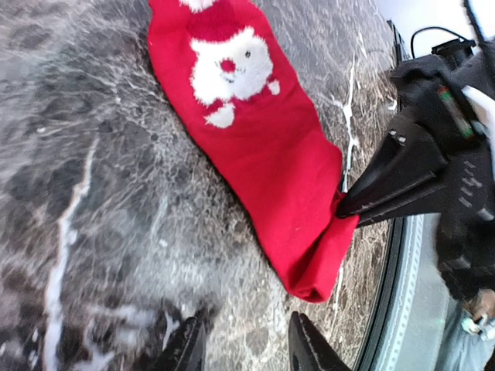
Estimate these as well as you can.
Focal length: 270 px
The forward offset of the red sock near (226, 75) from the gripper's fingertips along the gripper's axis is 0.075 m.
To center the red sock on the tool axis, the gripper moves 0.010 m left and 0.084 m up.
